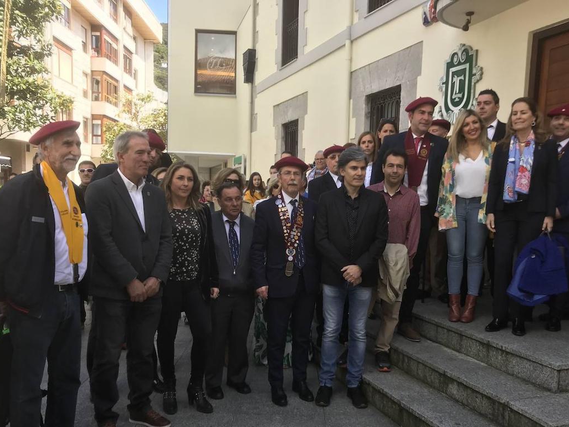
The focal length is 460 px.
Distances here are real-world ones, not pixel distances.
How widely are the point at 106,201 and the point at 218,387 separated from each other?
185 centimetres

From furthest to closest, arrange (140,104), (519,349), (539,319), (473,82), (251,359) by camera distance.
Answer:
(140,104) → (473,82) → (251,359) → (539,319) → (519,349)

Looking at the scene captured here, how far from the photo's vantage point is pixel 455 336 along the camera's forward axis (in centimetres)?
387

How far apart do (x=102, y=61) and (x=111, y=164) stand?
35102 millimetres

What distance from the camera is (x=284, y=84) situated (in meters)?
12.3

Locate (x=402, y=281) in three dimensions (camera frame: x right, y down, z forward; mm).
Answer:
(980, 563, 3771)

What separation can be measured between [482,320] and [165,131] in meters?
28.4

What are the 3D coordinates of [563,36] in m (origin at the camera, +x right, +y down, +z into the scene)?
(3.07, -1.94, 4.91)

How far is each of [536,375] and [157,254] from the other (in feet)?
9.22

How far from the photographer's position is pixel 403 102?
7.32 metres

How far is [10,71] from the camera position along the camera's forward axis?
1301 centimetres

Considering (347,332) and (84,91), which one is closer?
(347,332)

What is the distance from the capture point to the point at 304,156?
11270 millimetres

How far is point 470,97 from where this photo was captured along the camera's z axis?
5913 mm

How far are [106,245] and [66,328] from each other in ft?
1.86

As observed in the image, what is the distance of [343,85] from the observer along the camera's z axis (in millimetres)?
9043

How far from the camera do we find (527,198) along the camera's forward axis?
3.67 meters

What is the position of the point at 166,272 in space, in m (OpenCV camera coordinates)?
(-0.85, 0.42, 3.36)

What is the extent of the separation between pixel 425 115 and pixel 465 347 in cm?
209

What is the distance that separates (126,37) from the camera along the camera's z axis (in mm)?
42305

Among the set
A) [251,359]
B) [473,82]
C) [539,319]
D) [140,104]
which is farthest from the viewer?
[140,104]

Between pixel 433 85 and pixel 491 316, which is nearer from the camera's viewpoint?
pixel 491 316
